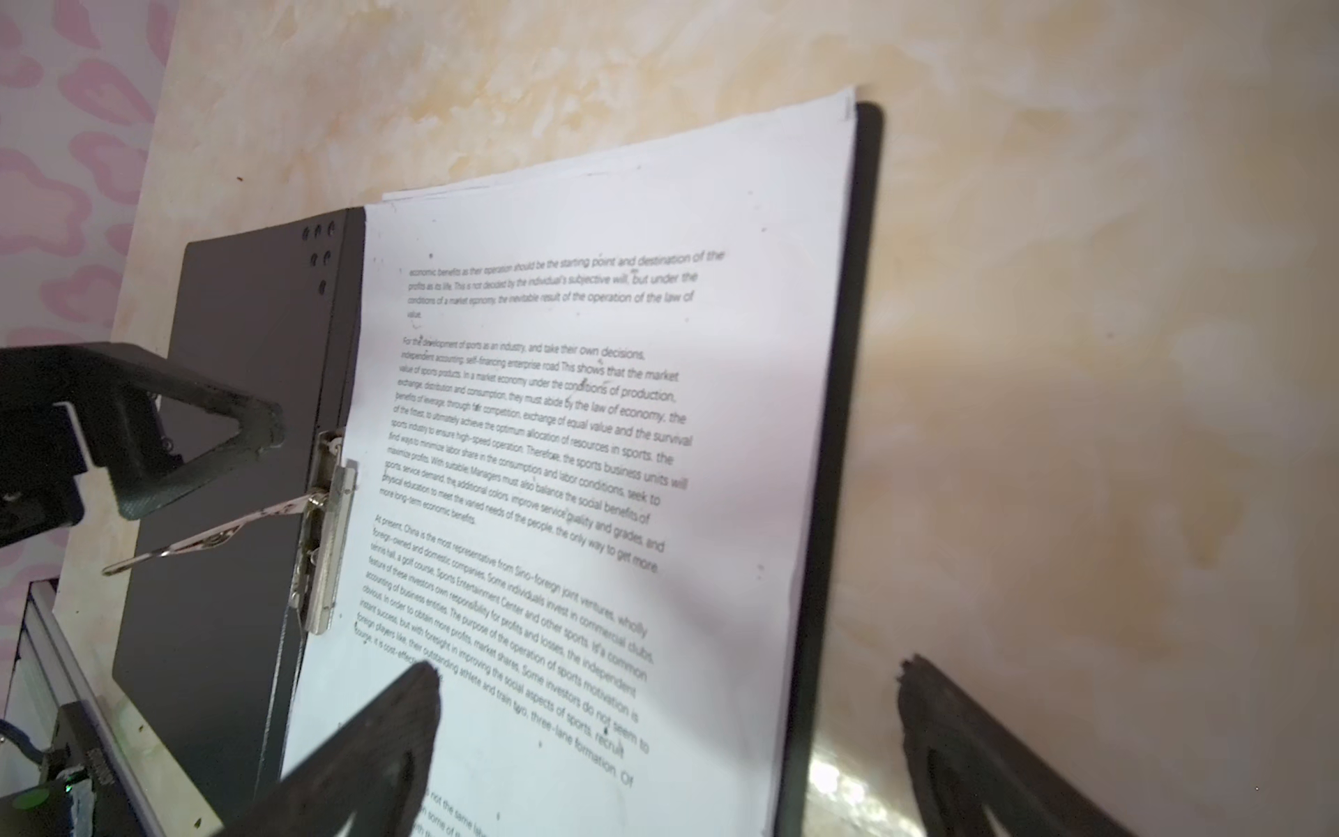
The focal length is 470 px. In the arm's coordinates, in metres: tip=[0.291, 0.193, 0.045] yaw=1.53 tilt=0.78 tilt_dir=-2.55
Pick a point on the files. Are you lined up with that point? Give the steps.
Files: pixel (593, 434)
Going straight down, the gripper lands at: (723, 641)
Error right in the image ≈ -0.043 m
Error up in the image ≈ 0.053 m
Image right, in the arm's axes = (cos(yaw), sin(yaw)) = (cos(1.53), sin(1.53)) = (0.041, 0.999)
Image up, in the arm's axes = (-sin(yaw), cos(yaw)) = (-0.999, 0.041)
Move = error right × image right + error up × image up = -0.043 × (0.041, 0.999) + 0.053 × (-0.999, 0.041) = (-0.055, -0.041) m
Target = tip + move = (0.291, 0.193) + (-0.055, -0.041) = (0.236, 0.152) m
Distance to move = √((-0.055)² + (-0.041)²) = 0.069 m
Lined up (within 0.02 m)? 0.069 ≥ 0.02, so no
